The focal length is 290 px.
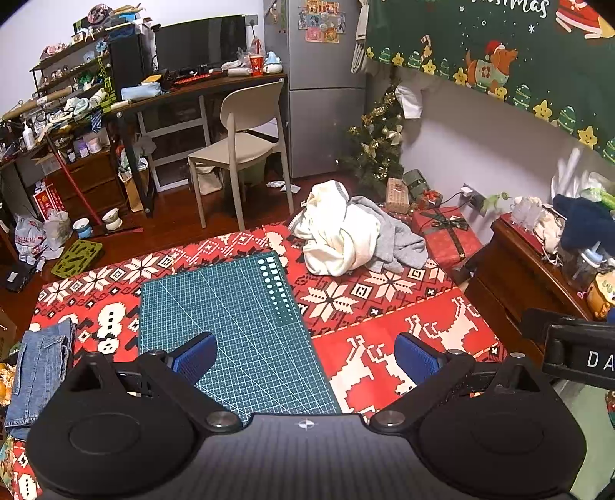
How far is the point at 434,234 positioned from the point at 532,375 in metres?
1.170

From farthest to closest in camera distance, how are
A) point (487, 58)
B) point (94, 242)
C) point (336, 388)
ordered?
point (94, 242) > point (487, 58) > point (336, 388)

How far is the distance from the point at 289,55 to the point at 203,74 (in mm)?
635

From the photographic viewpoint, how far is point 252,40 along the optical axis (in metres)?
1.458

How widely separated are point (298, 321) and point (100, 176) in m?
1.707

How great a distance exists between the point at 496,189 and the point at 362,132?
0.855 metres

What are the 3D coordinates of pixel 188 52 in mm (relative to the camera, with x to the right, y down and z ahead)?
(-791, -1445, 1367)

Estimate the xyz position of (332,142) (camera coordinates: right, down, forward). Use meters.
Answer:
(0.160, -0.832, 1.730)

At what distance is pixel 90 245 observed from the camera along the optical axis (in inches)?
53.03

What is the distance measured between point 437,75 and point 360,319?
43.49 inches

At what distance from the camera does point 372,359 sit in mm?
432

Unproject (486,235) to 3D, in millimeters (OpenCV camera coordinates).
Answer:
(857, -163, 1170)

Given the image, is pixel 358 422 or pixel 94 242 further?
pixel 94 242

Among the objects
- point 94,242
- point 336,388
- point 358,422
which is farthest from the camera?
point 94,242

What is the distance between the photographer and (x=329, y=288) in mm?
536

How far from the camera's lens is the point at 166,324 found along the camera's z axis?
0.472m

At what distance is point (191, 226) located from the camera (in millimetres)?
1523

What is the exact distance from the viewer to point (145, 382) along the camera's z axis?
80 mm

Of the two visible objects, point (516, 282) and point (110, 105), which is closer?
point (516, 282)

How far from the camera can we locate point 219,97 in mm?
1545

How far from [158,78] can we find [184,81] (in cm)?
21.6

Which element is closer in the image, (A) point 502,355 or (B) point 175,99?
(A) point 502,355

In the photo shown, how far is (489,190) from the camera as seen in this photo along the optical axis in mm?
1076
